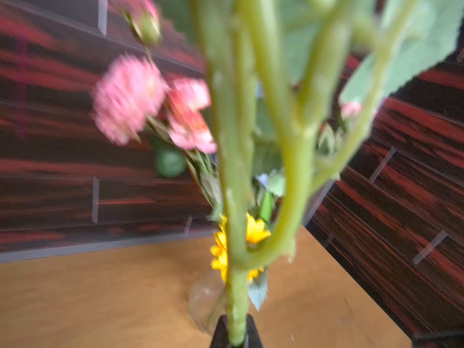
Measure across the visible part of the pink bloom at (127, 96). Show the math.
Actual size: about 7.4 cm
Opposite edges: (101, 131), (153, 63)
Size in pixels = sqrt((153 - 101)^2 + (131 - 63)^2) = 86 px
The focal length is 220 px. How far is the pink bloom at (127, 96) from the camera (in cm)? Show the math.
Distance from the camera = focal length * actual size / size in pixels = 220 * 7.4 / 86 = 18.9 cm
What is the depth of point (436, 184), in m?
0.58
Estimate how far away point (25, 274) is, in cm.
39.1
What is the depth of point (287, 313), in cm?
52.2
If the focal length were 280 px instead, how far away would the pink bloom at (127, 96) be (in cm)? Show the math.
Distance from the camera = focal length * actual size / size in pixels = 280 * 7.4 / 86 = 24.1 cm
